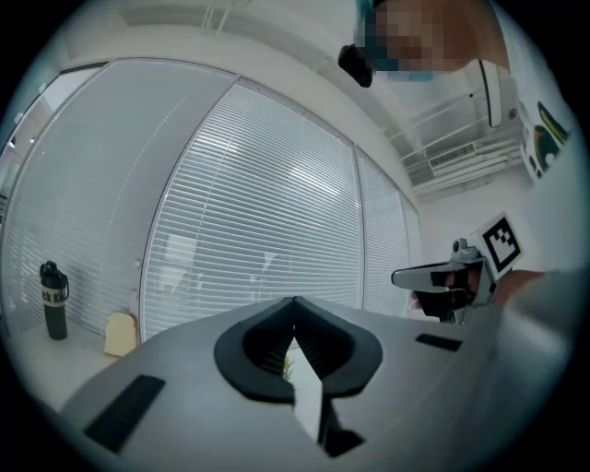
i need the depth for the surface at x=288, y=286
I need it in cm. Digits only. 55.6
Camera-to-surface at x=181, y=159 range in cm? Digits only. 40.4
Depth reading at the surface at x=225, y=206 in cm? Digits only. 47.8
